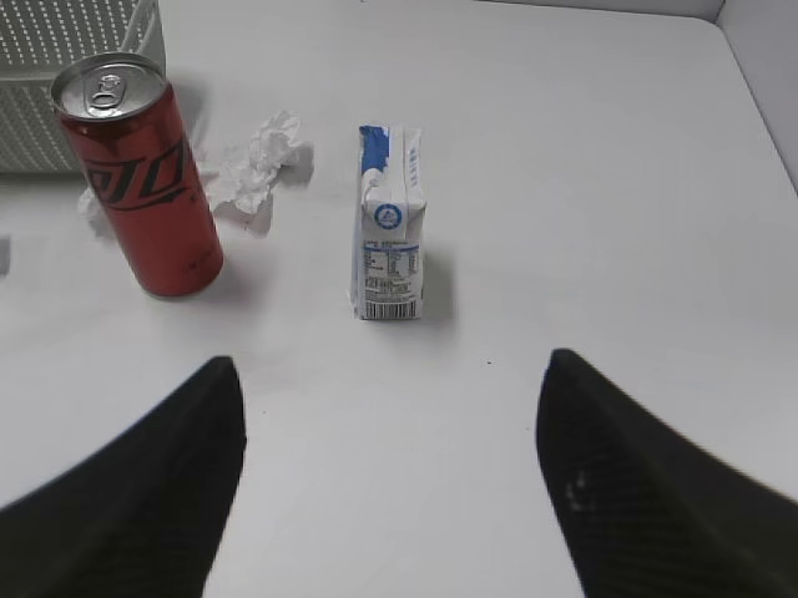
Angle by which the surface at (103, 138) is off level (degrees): 86
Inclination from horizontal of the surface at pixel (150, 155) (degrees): 89
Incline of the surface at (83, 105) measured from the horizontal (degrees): 9
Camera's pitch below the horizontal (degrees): 53
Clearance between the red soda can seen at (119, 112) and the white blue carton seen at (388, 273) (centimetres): 8.8
